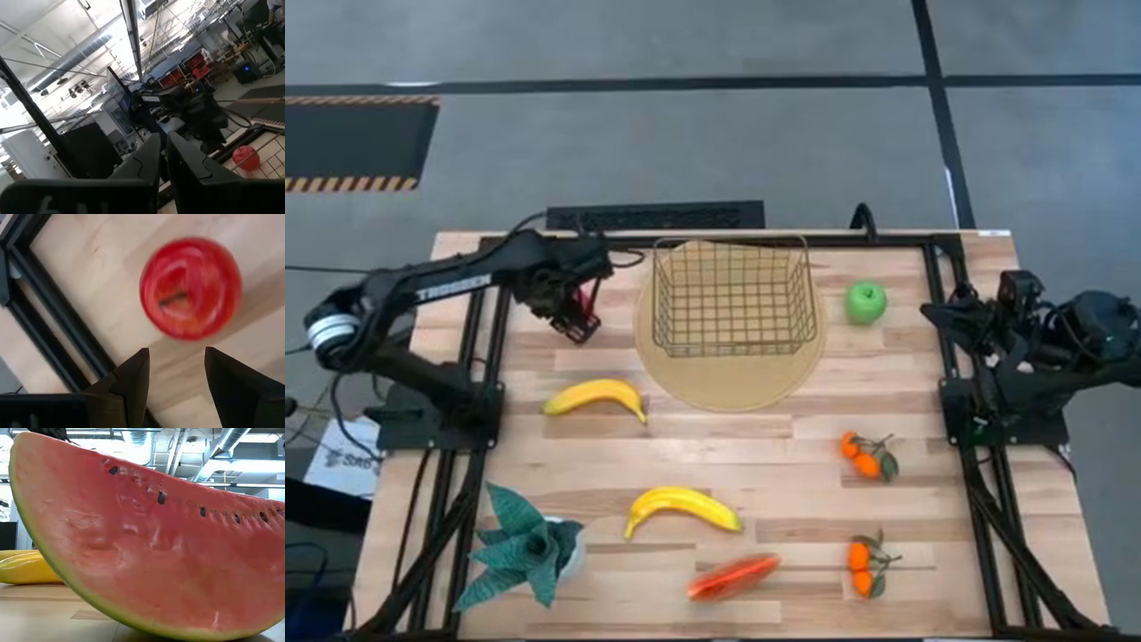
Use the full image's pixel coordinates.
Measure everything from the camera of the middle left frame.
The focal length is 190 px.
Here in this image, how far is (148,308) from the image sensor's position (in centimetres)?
14.9

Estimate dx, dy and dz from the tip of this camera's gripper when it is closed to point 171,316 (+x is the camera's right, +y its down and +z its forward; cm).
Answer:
(0.2, -2.4, 3.4)

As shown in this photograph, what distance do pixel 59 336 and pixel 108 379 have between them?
0.230 meters

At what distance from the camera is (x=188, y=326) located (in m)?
0.138

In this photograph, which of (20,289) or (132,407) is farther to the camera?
(20,289)

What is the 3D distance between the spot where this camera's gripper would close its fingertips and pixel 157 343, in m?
0.118

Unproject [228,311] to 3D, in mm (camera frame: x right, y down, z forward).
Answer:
(60, -6, 129)

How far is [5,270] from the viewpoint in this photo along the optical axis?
26.9 cm

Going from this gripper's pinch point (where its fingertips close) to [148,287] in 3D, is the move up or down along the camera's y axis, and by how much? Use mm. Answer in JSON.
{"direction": "up", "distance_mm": 45}

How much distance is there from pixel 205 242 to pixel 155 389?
0.184 meters

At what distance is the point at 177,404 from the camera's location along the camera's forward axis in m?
0.238

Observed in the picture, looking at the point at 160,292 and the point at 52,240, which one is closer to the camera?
the point at 160,292

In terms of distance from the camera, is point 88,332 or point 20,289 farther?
point 20,289

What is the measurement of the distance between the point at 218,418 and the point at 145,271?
0.193m

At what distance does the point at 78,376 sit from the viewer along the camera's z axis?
11.00 inches

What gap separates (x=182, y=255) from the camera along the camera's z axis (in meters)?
0.129

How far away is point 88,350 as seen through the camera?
0.247 metres

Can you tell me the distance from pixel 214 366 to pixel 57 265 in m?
0.232

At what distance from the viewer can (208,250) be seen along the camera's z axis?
0.409 feet

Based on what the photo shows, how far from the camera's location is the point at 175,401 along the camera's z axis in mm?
238

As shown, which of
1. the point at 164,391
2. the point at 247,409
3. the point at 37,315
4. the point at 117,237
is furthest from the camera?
the point at 37,315

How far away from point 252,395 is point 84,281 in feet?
0.731

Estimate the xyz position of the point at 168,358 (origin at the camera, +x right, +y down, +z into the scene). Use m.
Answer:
(0.031, 0.044, 0.224)

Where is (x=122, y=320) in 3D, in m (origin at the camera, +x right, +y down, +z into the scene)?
(-0.023, -0.001, 0.233)

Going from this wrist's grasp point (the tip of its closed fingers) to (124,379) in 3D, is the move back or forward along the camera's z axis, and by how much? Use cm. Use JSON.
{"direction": "back", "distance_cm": 3.9}

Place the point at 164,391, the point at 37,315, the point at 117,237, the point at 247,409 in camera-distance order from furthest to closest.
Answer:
the point at 37,315
the point at 164,391
the point at 117,237
the point at 247,409

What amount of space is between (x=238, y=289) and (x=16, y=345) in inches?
13.19
